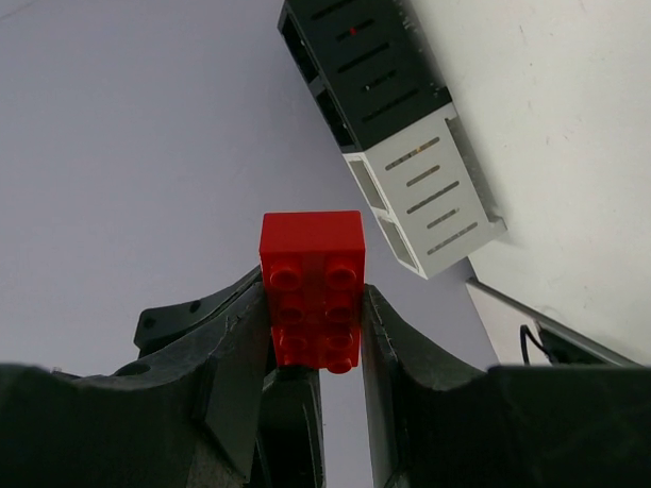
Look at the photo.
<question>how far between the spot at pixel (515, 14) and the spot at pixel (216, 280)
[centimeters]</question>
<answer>Roughly 55.6 cm</answer>
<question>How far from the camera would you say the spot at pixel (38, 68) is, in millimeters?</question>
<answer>Roughly 586 mm</answer>
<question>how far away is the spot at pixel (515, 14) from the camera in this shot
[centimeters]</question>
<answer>Roughly 34.7 cm</answer>
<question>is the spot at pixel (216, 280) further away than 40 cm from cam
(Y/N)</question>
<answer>Y</answer>
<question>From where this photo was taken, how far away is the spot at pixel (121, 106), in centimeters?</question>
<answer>Roughly 61.8 cm</answer>
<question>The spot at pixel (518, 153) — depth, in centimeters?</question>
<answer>Roughly 44.6 cm</answer>
